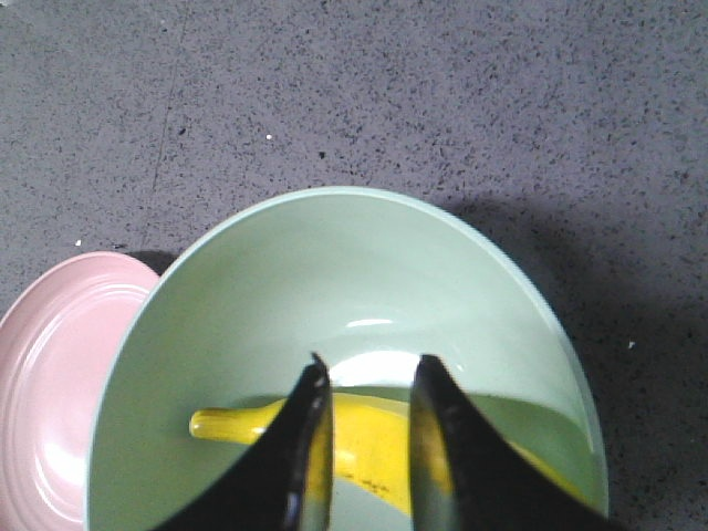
Question: Point (x=79, y=189) nearer to the lens than point (x=349, y=273)?
[A] Yes [B] No
Answer: [B] No

Question: Tell me the distance from the camera to point (x=437, y=37).
[A] 339 millimetres [B] 227 millimetres
Answer: [A] 339 millimetres

Question: What's the depth to point (x=259, y=336)?
[A] 603 millimetres [B] 278 millimetres [C] 1310 millimetres
Answer: [B] 278 millimetres

